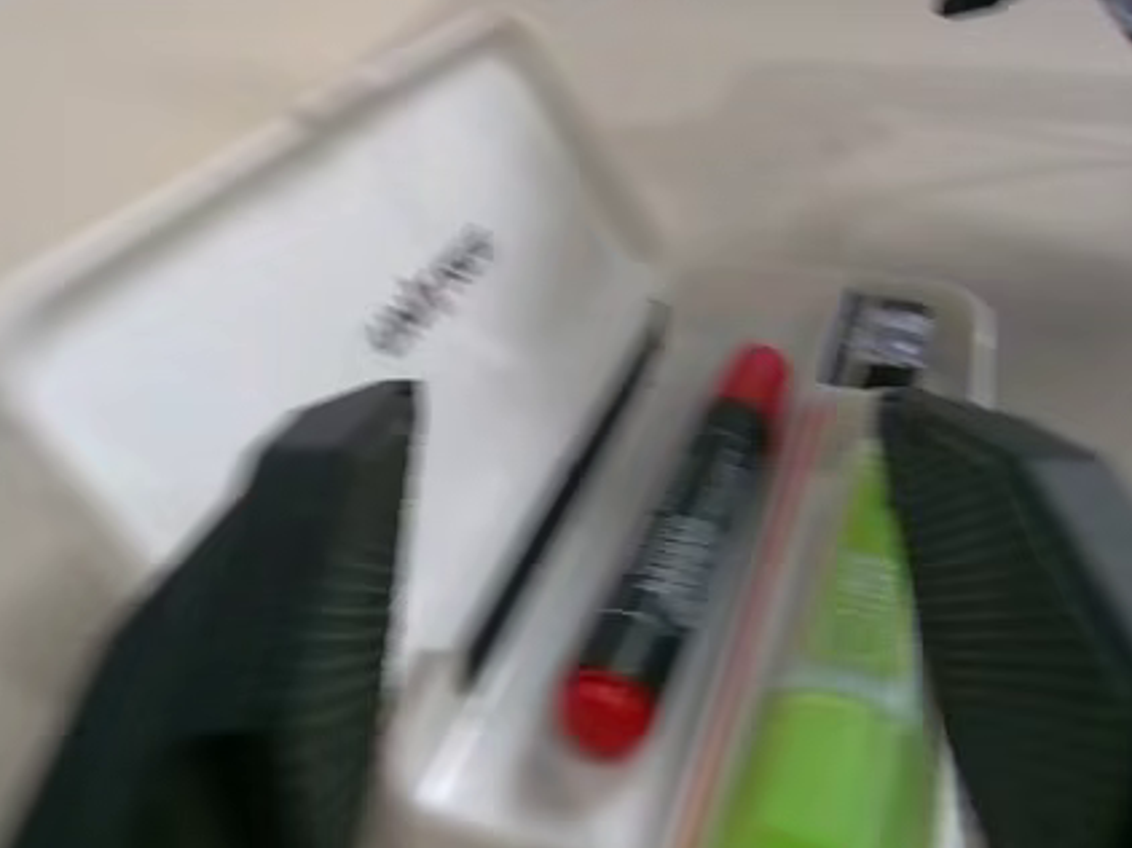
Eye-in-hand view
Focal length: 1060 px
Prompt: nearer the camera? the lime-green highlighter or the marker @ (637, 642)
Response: lime-green highlighter

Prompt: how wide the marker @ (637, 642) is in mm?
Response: 16

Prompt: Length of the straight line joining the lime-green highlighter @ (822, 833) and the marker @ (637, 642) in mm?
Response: 46

